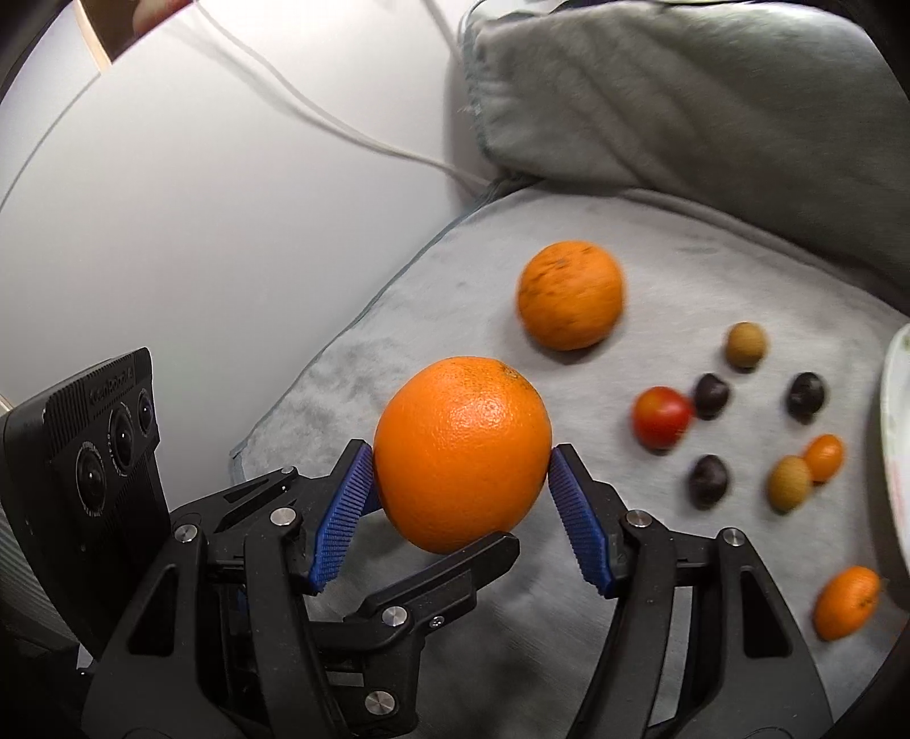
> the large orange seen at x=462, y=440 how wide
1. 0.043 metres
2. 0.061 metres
2.
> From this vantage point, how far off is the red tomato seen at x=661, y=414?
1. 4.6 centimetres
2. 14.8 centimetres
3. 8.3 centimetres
2.
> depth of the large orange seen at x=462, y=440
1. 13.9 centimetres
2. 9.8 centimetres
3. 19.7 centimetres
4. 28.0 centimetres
2.
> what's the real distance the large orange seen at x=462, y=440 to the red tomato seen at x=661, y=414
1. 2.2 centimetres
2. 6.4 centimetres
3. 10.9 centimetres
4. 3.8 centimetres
3.
